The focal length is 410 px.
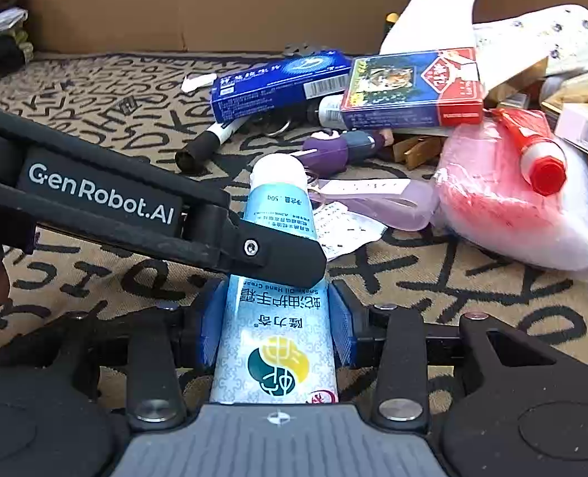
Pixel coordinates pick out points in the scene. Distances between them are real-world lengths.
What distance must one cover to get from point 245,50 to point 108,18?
26.0 centimetres

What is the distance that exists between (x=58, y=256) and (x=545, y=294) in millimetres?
254

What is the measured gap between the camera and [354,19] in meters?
0.412

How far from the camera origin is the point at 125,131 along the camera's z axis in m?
0.346

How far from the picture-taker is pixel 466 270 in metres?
0.181

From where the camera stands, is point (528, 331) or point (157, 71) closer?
point (528, 331)

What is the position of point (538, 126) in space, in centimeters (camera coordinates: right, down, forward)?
(13.9, -5.9, 20.1)

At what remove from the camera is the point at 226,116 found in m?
0.297

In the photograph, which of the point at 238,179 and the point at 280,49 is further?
the point at 280,49

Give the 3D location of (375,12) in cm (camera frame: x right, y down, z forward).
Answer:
(9.0, -24.1, 39.6)

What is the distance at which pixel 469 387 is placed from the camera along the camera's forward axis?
2.87 inches

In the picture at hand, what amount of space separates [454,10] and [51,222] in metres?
0.322

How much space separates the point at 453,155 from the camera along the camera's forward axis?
0.190 meters

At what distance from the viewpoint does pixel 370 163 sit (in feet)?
0.836

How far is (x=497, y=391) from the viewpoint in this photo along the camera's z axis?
0.193 feet

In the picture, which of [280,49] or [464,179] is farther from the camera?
[280,49]

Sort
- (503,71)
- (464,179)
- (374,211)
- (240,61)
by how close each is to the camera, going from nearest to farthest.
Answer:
(464,179)
(374,211)
(503,71)
(240,61)

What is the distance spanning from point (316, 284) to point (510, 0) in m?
0.364

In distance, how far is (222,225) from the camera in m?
0.105

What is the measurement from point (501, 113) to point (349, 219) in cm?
10.9

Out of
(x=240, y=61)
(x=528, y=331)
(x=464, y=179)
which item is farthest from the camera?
(x=240, y=61)

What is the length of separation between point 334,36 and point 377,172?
26.6 cm

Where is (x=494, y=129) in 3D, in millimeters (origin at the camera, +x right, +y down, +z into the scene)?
(115, -59, 212)
